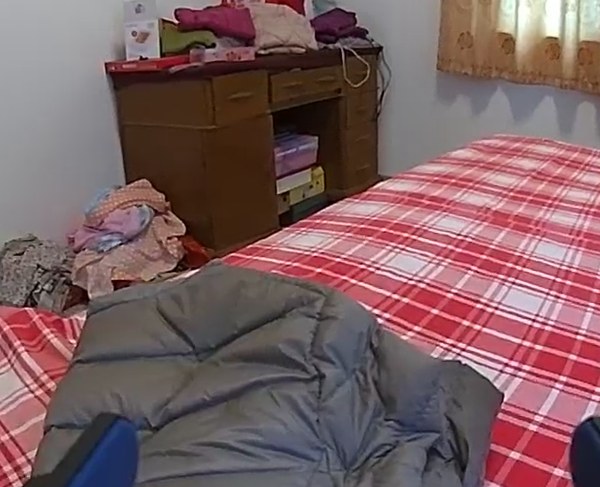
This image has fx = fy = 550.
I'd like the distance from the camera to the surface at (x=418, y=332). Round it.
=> ~57 centimeters
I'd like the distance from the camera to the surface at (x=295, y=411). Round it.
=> ~32 centimeters
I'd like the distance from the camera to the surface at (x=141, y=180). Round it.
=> ~208 centimeters
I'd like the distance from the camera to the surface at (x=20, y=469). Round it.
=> ~37 centimeters
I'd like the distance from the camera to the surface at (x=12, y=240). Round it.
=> ~190 centimeters
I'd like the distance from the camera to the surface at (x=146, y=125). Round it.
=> ~207 centimeters
